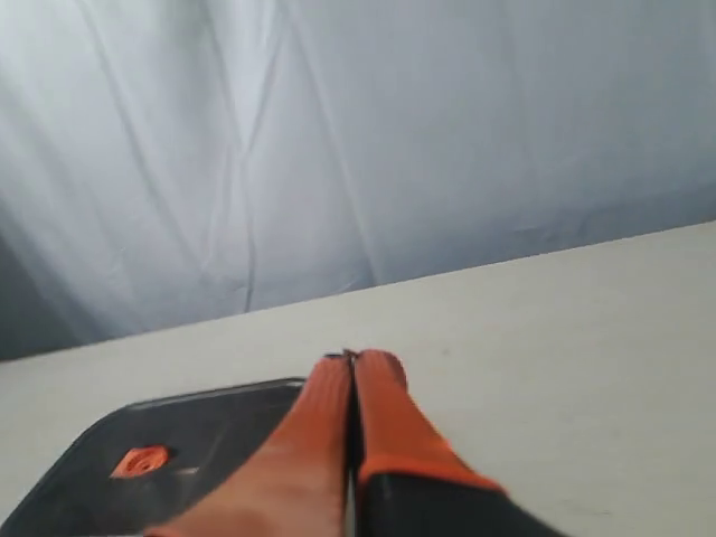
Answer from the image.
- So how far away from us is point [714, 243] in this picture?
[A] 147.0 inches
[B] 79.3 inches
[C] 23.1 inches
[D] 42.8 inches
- C
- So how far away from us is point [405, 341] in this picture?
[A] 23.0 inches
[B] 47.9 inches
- A
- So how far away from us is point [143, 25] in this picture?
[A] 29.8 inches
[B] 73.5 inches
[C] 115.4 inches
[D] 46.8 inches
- A
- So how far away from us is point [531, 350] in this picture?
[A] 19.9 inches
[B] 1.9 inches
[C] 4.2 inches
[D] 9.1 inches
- A
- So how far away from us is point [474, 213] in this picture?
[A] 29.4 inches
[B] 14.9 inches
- A
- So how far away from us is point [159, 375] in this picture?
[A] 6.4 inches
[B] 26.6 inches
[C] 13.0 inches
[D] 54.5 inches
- B
